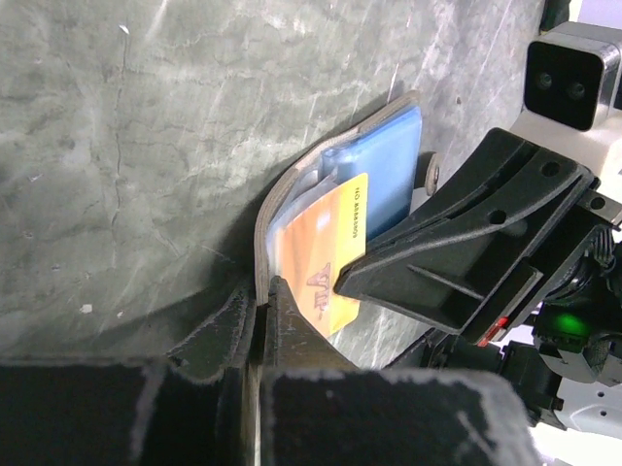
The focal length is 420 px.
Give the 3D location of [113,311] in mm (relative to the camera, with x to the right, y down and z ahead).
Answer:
(-54, 21, 111)

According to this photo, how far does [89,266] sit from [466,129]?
0.33m

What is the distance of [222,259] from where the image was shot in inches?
5.64

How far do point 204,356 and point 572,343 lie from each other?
0.970 feet

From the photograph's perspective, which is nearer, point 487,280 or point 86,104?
point 86,104

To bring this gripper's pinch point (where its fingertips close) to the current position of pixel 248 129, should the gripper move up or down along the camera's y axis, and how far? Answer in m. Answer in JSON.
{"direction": "up", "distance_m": 0.052}

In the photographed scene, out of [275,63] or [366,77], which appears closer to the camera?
[275,63]

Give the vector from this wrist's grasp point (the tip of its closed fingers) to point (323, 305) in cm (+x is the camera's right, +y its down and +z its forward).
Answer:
(2.0, 1.3, 3.6)

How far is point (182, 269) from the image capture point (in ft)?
0.42

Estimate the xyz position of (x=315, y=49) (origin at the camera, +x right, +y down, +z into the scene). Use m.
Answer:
(0.001, -0.066, 0.152)

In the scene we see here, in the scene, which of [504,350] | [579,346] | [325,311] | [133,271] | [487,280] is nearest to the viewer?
[133,271]

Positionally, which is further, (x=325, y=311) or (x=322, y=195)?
(x=325, y=311)

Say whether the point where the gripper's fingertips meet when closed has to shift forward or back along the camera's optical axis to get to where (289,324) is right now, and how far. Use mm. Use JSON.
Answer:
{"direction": "back", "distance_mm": 51}

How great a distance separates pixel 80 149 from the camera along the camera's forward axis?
0.09 meters

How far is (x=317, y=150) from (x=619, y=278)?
0.20 meters

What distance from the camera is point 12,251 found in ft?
0.28

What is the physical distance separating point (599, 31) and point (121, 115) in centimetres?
22.4

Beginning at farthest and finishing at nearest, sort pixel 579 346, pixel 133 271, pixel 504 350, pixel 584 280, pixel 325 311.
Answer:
pixel 504 350 → pixel 579 346 → pixel 584 280 → pixel 325 311 → pixel 133 271

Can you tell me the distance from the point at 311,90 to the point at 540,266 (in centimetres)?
14.6

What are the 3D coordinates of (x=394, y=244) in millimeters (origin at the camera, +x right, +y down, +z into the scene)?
(39, 5, 200)

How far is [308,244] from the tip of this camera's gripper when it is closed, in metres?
0.02

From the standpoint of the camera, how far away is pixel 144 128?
0.10m

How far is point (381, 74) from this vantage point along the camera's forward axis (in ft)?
0.66

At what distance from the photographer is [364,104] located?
195 millimetres

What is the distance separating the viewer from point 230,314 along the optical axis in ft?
0.34

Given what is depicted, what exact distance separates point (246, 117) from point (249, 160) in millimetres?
14

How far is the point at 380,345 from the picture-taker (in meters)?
0.34
